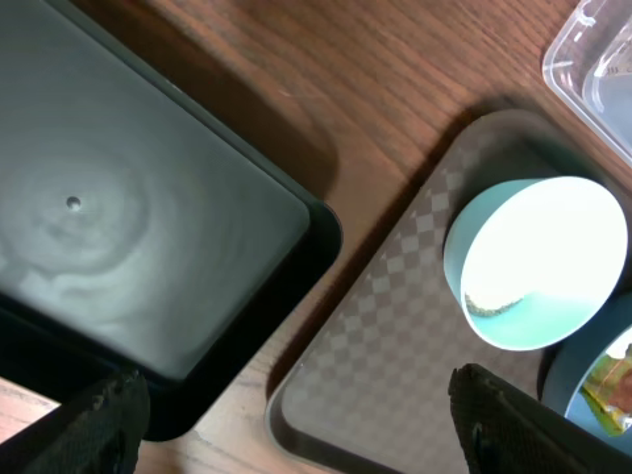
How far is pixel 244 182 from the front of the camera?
0.26 m

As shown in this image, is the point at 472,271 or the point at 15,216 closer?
the point at 15,216

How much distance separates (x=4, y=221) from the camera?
0.784 ft

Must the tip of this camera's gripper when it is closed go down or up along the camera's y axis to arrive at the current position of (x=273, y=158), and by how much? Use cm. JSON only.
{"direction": "up", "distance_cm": 8.3}

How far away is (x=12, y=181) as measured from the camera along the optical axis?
0.23m

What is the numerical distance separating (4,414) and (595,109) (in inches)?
18.06

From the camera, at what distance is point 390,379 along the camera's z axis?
1.117 feet

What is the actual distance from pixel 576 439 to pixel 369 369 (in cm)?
27.9

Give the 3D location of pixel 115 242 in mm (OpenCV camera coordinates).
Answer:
(-124, 4, 258)

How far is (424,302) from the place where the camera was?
0.32m

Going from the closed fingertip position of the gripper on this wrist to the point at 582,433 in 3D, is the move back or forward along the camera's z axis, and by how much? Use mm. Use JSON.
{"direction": "back", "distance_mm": 30}

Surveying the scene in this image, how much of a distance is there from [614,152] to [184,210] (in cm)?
30.7

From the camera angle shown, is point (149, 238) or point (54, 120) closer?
point (54, 120)

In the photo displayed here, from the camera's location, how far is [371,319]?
318 millimetres

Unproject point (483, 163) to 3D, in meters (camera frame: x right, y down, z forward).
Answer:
(0.114, -0.050, 0.297)

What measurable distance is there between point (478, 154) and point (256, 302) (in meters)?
0.18

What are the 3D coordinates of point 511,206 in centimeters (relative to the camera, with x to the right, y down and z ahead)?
(13.4, -2.1, 30.0)

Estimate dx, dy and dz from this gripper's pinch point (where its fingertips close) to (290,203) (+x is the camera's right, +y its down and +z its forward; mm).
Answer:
(-11, -55, 180)

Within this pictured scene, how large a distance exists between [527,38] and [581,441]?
0.28 meters

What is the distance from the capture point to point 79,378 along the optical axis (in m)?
0.26

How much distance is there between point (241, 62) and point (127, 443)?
0.21 m

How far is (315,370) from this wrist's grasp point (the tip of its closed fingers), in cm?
23.6

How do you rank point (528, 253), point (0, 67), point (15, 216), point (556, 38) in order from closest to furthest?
point (0, 67)
point (15, 216)
point (556, 38)
point (528, 253)

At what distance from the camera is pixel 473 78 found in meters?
0.28

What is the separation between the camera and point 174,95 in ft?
0.77

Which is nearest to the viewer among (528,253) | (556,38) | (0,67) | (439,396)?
(0,67)

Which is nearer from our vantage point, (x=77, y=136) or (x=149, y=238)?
(x=77, y=136)
